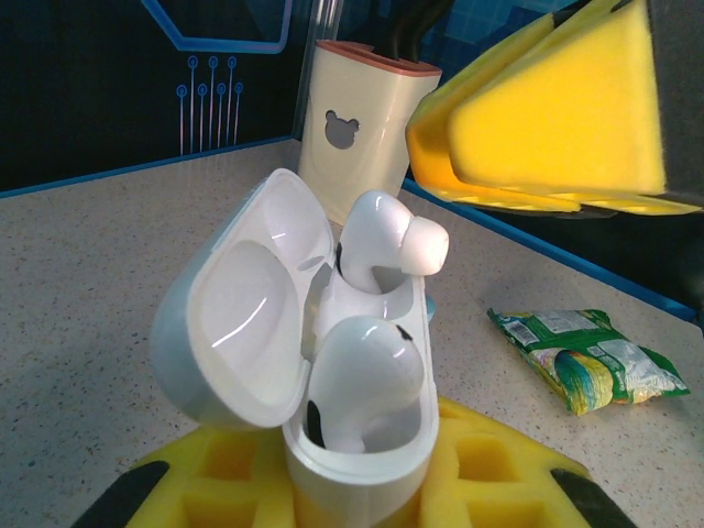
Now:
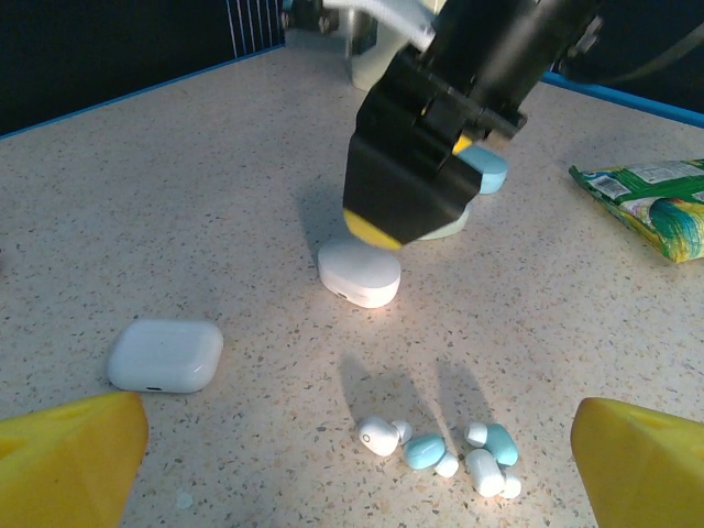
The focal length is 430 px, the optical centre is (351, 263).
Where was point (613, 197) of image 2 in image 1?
[524, 344]
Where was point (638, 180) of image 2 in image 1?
[544, 329]
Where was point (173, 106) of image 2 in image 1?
[109, 202]
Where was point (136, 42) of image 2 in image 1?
[80, 132]
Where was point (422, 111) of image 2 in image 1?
moved
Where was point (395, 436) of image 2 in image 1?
out of view
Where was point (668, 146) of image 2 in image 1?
[565, 292]
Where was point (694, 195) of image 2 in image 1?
[589, 349]
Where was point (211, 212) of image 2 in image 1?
[138, 332]
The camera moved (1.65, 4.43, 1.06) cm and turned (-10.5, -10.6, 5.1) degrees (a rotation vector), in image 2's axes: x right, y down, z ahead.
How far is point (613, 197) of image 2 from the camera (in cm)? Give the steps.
In image 1: (524, 344)
Lens distortion: small
Corrected for the turn = (524, 344) rotated by (10.5, 10.6, -5.1) degrees = (625, 248)
Disparity in y = 248 − 197 = 51 px
Pixels from centre = 248 − 263 = -15 px
Depth = (focal length × move down − pixels from centre × move ahead) / disparity = (430 × 4.43 − (-15) × 1.06) / 51 = (1904.9 − (-15.9)) / 51 = 1920.8 / 51 = 37.7 cm
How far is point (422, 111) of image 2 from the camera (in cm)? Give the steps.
In image 1: it moved, so can't triangulate
Depth by eye ≈ 18.4 cm
